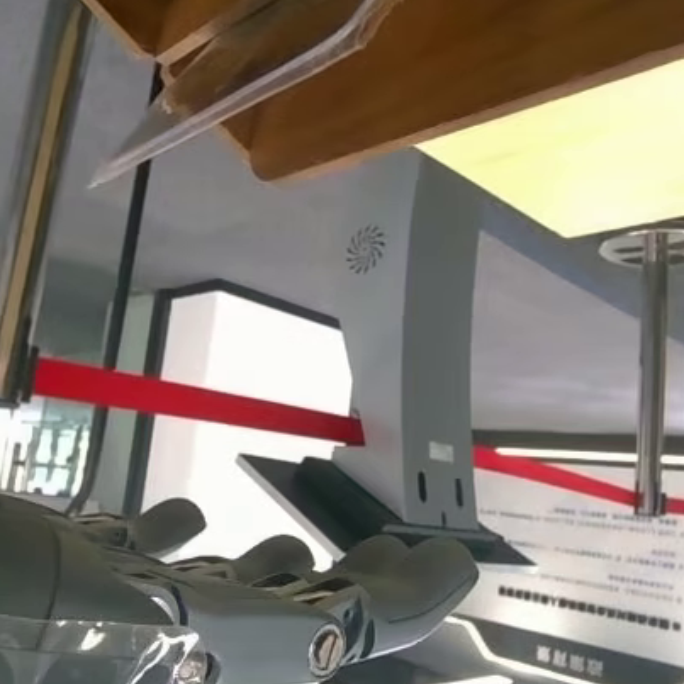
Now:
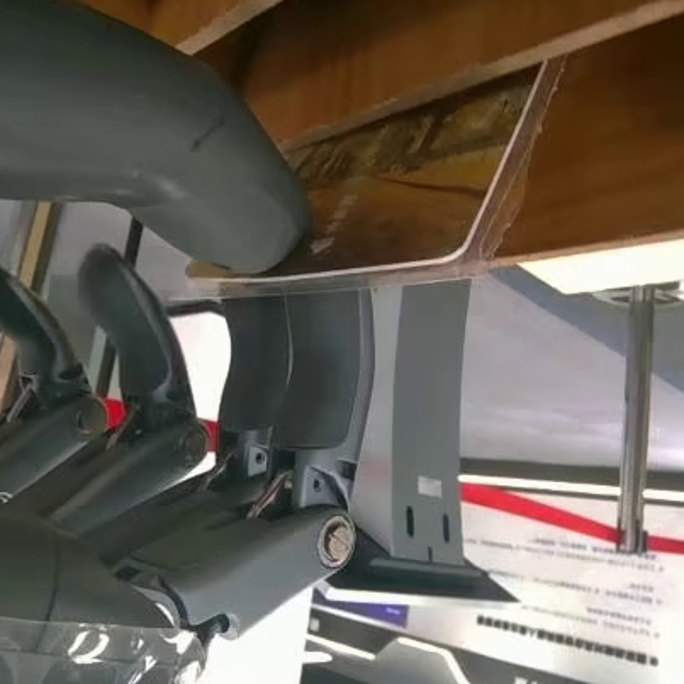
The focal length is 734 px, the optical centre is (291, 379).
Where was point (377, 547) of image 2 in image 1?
[389, 513]
